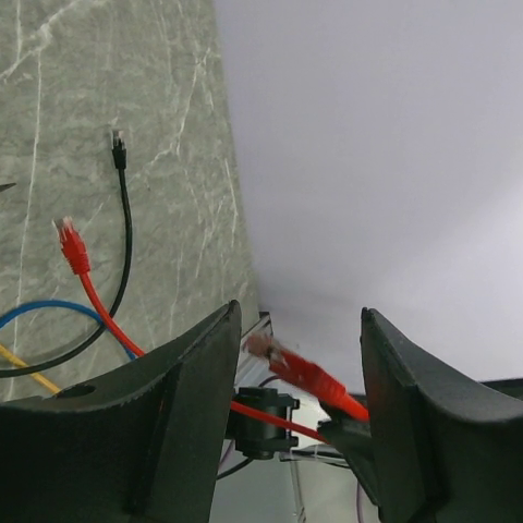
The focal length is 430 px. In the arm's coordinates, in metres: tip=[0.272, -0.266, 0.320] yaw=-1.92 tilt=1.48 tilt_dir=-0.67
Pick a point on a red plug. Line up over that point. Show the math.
Red plug: pixel (64, 226)
Going straight down, the gripper lands: left of the picture
Gap right in the picture ≈ 0.147 m
Gap up in the picture ≈ 0.140 m
Picture right, in the arm's axes = (cos(yaw), sin(yaw)) = (cos(-1.92), sin(-1.92)) = (-0.342, -0.940)
Picture up, in the arm's axes = (-sin(yaw), cos(yaw)) = (0.940, -0.342)
Move = gap right × picture right + gap up × picture up = 0.147 × (-0.342, -0.940) + 0.140 × (0.940, -0.342) = (0.081, -0.186) m
Target = tip + move = (0.272, -0.266) + (0.081, -0.186) = (0.353, -0.452) m
Distance to move = √(0.081² + (-0.186)²) = 0.203 m
Lined up before moving (within 0.02 m)? 0.203 ≥ 0.02, so no
